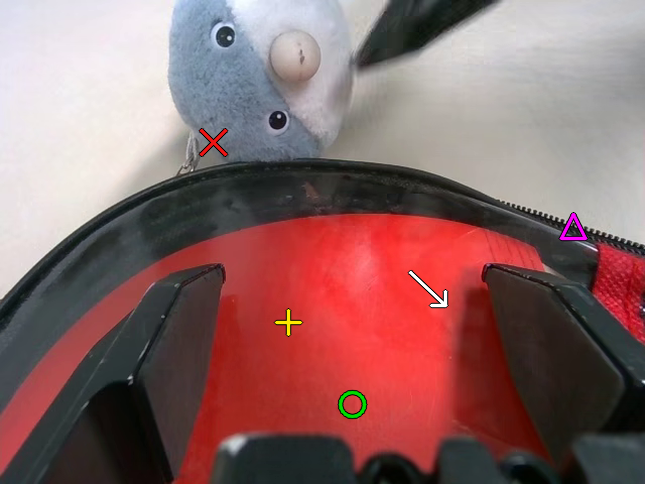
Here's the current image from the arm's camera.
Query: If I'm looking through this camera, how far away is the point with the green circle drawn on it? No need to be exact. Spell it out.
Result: Ninety-four millimetres
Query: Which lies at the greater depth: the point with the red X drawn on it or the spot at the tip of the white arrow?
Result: The point with the red X drawn on it
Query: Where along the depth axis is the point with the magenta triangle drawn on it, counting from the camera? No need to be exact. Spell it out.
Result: One hundred twenty-three millimetres
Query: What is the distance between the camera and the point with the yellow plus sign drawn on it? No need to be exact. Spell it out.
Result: One hundred seven millimetres
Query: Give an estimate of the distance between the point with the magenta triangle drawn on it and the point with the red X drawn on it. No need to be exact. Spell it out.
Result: One hundred twenty-five millimetres
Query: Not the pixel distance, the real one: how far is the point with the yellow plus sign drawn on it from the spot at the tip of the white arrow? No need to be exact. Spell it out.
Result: Forty-three millimetres
